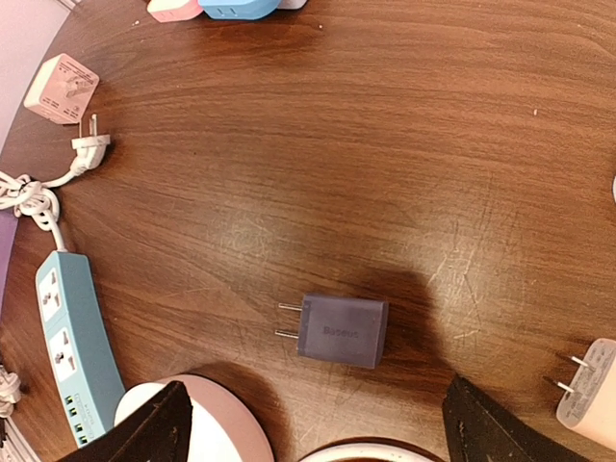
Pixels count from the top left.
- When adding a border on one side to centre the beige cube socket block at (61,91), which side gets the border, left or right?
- left
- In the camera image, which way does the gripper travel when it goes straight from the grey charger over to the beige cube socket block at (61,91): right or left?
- left
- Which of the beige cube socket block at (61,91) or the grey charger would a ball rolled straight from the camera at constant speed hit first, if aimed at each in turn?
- the grey charger
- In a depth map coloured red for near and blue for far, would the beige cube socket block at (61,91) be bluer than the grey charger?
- yes
